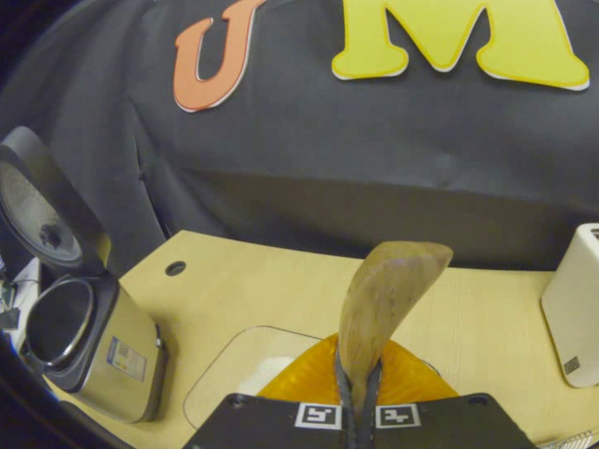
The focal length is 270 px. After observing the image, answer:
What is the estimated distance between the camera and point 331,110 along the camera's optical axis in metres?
0.374

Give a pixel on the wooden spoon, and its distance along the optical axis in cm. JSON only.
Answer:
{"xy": [386, 294], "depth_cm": 8.8}

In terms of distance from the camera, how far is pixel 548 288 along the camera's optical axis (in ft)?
0.853

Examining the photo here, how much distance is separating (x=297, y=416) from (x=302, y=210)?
45.6 cm

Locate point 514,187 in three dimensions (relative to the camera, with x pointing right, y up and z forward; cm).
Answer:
(28.6, 6.3, 27.7)

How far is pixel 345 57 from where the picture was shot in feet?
1.046

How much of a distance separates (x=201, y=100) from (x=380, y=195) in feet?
1.462

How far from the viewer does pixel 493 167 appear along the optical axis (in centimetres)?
28.2

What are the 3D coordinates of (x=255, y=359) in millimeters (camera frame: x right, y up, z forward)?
(-65, -195, 307)

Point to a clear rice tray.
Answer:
[236,365]

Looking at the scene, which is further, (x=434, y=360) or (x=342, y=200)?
(x=342, y=200)

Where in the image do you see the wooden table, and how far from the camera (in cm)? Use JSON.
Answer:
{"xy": [488, 319], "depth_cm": 28.5}

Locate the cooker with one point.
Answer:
(95, 337)

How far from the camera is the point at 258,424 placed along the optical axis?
59 millimetres

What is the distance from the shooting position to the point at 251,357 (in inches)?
12.24

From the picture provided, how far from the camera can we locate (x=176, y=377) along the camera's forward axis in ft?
0.941

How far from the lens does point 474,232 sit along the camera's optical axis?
0.357 metres

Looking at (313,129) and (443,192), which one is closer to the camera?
(443,192)

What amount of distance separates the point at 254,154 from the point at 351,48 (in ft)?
0.906

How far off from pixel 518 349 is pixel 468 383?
9.4 cm

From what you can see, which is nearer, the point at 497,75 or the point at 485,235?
the point at 497,75
